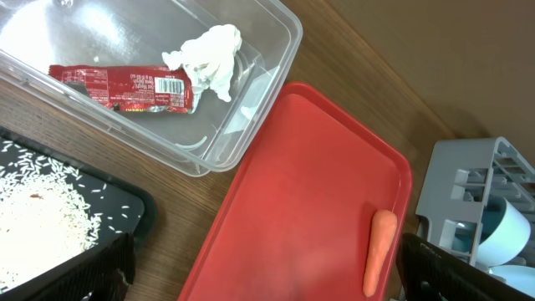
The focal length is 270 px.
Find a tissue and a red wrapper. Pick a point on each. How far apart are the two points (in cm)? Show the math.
Tissue: pixel (205, 58), depth ≈ 29.9 cm
Red wrapper: pixel (126, 84), depth ≈ 27.5 cm
Gap in the image plane ≈ 8.2 cm
Depth gap = 29.9 - 27.5 = 2.4 cm
Total distance = √(gap in the image plane² + depth gap²) = √(8.2² + 2.4²) = 8.5 cm
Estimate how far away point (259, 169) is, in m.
0.36
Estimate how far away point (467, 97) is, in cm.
47.7
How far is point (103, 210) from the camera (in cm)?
27.8
